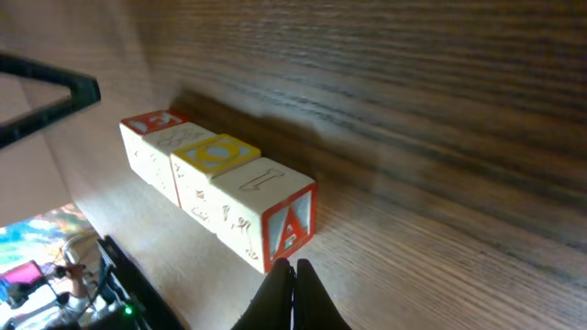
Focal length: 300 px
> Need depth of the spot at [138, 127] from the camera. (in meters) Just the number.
0.162
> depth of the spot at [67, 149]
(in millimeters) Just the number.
549
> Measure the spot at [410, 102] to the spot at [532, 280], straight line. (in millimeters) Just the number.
55
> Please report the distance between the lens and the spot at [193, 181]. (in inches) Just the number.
4.9
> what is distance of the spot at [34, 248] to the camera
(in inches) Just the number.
79.5
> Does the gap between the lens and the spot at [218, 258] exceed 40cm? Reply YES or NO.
NO.
